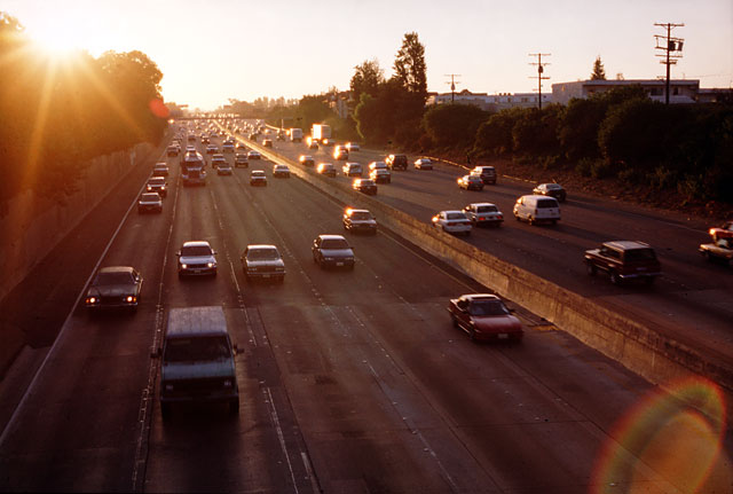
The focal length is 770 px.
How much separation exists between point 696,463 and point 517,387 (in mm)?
5547

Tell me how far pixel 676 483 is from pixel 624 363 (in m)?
7.83

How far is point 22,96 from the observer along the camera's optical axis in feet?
119

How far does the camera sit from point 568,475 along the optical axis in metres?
15.1

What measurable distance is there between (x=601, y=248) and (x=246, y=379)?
18.8 meters

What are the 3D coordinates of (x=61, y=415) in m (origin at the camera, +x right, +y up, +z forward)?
(-7.29, -4.02, 18.30)

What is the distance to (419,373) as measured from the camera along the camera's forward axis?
22.0 m

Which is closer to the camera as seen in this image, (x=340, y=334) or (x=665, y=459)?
(x=665, y=459)

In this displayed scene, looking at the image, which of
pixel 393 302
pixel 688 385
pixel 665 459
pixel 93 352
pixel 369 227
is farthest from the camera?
pixel 369 227

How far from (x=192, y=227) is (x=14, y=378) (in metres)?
30.2

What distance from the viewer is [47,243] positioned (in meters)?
41.8

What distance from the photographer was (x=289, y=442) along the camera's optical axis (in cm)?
1661

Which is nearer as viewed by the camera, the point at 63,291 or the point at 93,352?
the point at 93,352

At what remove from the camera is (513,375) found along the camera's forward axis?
21.8 metres

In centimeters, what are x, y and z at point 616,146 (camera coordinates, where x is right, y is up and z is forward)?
(2340, 943, 7162)

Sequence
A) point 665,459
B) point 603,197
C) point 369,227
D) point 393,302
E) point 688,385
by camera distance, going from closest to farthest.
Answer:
point 665,459 → point 688,385 → point 393,302 → point 369,227 → point 603,197

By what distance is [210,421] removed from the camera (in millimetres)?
17703

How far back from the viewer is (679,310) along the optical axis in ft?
92.5

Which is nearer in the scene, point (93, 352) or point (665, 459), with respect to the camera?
point (665, 459)

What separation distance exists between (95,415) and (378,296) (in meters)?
16.1

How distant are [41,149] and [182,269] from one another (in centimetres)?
1024

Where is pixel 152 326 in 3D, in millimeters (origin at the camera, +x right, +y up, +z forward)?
(-7552, -2794, 27078)

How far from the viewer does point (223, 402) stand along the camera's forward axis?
57.6 ft
